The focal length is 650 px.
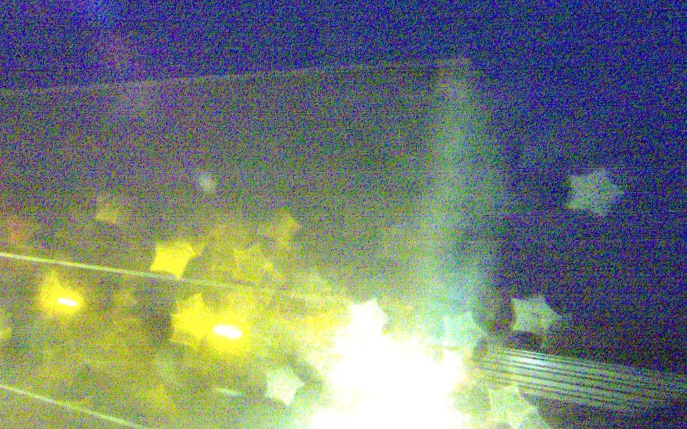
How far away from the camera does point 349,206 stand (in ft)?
23.0

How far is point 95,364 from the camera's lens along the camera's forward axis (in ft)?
26.3

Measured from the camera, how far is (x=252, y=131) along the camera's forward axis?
7665 millimetres

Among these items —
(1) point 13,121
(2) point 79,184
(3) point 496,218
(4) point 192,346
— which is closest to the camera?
(3) point 496,218

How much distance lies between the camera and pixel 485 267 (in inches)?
252

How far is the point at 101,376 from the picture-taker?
26.9ft

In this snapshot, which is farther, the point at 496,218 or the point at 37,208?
the point at 37,208

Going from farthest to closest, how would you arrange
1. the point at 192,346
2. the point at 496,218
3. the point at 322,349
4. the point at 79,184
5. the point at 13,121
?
the point at 13,121 > the point at 79,184 > the point at 192,346 > the point at 322,349 > the point at 496,218

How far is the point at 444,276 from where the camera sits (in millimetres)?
6470

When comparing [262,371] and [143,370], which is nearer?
[262,371]

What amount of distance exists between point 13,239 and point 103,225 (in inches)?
73.9

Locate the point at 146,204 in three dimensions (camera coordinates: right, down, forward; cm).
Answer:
(-252, -14, 809)

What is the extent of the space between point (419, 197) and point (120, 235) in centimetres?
396

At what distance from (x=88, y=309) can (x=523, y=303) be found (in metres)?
5.46

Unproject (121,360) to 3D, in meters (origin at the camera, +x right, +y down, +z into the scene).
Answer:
(-2.94, 1.85, 8.16)

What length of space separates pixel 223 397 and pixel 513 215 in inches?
145

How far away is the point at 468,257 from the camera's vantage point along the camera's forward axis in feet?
21.2

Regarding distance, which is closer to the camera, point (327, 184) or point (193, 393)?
point (327, 184)

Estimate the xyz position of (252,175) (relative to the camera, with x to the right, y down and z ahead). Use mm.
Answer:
(-1074, -440, 7549)

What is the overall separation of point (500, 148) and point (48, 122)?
20.7 feet

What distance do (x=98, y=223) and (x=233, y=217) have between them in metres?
2.17

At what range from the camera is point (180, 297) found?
25.1 feet

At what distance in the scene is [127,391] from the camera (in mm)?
7884
